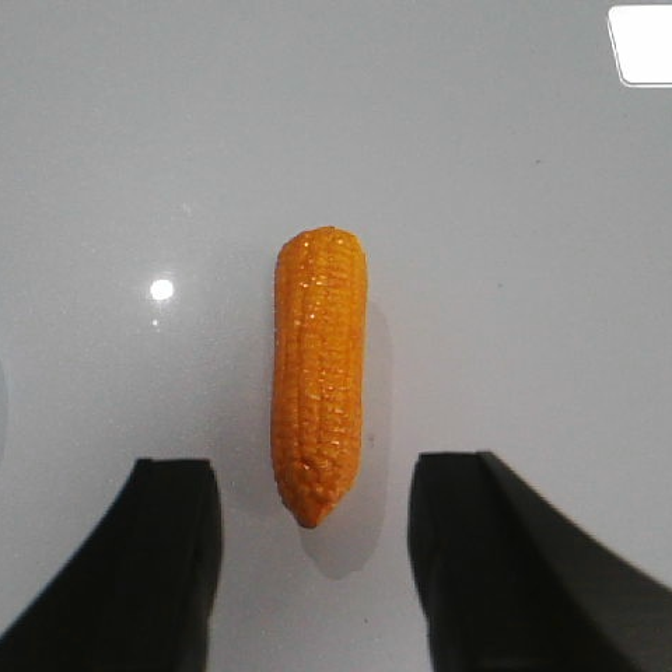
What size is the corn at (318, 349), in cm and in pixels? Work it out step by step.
Real span ≈ 13.2 cm
Edges: (315, 525), (321, 229)
Span in the image = √((321 − 315)² + (525 − 229)²) = 296 px
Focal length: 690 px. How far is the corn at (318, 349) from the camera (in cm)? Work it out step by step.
Depth = focal length × real span / span in the image = 690 × 13.2 / 296 = 30.8 cm
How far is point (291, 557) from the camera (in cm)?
29.4
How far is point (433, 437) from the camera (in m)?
0.315
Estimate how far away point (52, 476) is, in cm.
31.5
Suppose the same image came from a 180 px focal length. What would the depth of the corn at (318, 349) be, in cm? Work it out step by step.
Depth = focal length × real span / span in the image = 180 × 13.2 / 296 = 8.0 cm
